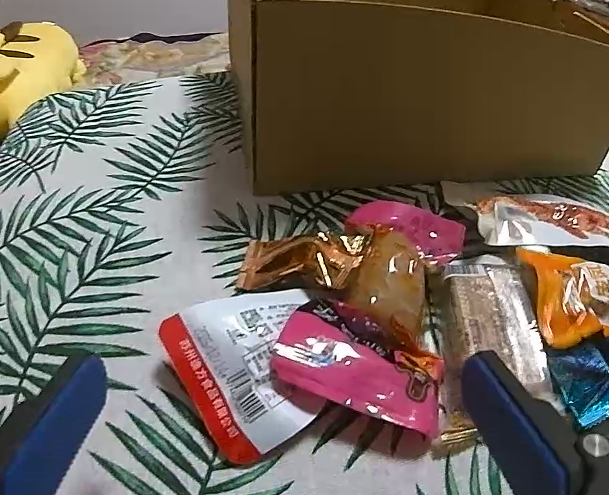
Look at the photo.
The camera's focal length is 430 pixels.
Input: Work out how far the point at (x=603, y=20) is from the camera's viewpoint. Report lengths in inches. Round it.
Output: 46
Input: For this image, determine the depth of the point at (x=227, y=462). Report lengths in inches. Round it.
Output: 6
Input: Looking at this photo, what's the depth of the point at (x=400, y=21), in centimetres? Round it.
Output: 19
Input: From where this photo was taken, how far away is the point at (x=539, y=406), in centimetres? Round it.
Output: 8
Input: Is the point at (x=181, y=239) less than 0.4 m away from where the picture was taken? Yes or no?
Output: Yes.
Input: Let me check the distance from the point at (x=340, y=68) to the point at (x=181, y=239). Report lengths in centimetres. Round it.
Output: 13
